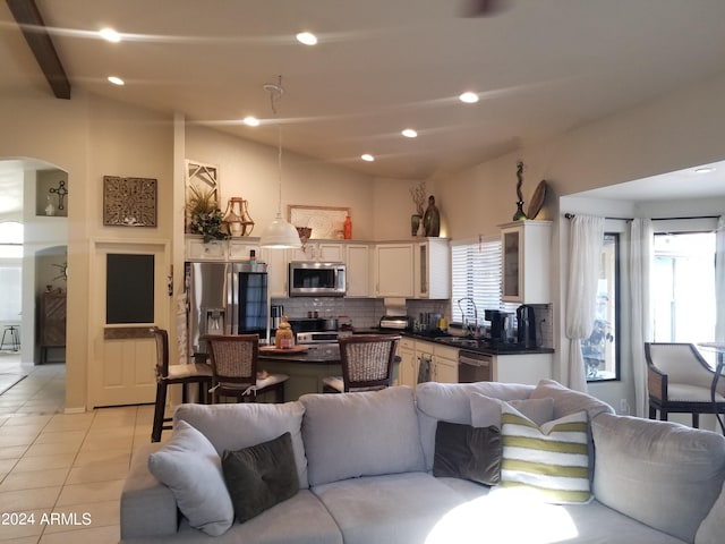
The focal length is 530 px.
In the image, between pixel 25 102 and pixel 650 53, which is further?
pixel 25 102

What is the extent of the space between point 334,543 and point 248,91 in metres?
4.36

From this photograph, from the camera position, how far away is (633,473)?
249 cm

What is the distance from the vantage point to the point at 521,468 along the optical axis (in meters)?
2.73

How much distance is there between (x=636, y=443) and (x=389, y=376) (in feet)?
6.51

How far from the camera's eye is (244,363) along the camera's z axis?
4137 millimetres

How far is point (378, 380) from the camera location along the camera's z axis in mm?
4133

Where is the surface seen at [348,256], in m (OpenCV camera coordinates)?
(-0.20, -0.21, 7.37)

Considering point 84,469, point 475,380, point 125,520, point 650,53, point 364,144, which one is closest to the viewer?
point 125,520

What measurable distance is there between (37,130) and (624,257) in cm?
685

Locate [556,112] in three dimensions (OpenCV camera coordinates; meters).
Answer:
(1.65, -1.35, 4.52)

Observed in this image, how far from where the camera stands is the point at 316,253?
7.22m

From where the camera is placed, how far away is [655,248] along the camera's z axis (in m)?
5.30

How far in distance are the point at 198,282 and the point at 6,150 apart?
9.20ft

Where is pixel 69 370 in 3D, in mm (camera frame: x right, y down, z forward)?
(-3615, 1210, 6562)

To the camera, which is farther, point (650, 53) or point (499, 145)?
point (499, 145)

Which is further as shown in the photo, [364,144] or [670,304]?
[364,144]

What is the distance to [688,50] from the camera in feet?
10.8

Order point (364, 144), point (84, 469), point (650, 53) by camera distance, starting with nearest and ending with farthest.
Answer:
point (650, 53), point (84, 469), point (364, 144)

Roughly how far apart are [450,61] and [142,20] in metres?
2.50

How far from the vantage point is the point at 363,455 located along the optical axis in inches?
117

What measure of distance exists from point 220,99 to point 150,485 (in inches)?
176

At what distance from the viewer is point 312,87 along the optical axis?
485 cm
